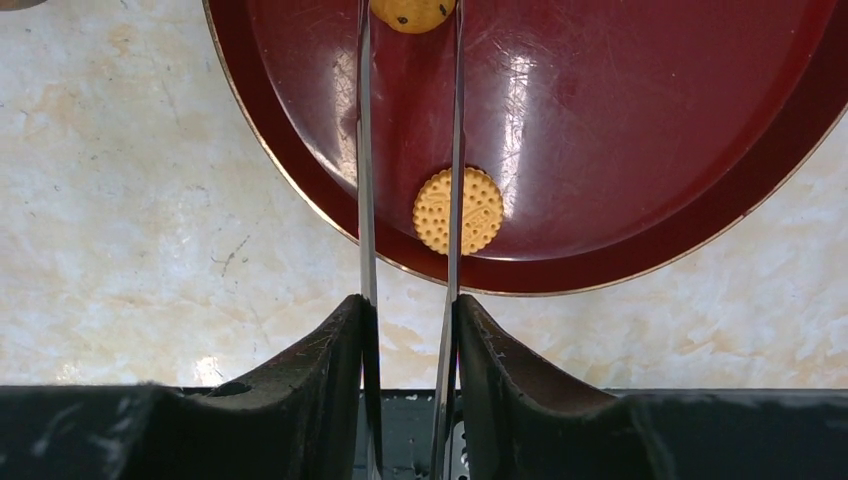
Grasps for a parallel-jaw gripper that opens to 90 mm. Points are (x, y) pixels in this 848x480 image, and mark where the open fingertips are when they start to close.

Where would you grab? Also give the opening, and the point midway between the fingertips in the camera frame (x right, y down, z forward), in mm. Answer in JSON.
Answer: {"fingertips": [[412, 282], [483, 143]], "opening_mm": 87, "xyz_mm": [12, -14, 235]}

